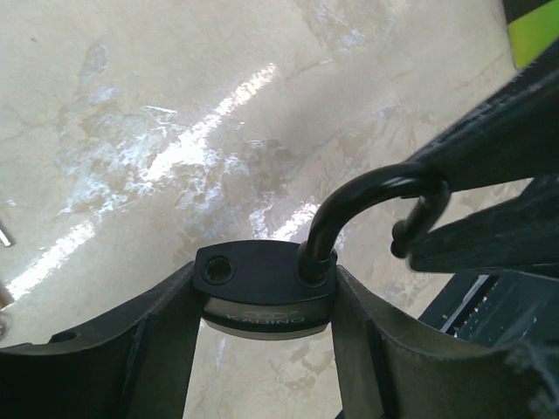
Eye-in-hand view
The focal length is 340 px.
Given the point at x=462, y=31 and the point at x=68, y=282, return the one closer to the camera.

The point at x=68, y=282.

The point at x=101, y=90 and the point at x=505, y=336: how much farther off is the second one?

About 11cm.

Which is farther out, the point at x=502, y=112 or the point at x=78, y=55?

The point at x=78, y=55.

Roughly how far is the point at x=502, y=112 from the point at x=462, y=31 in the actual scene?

About 30cm.

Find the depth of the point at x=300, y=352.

About 28cm.

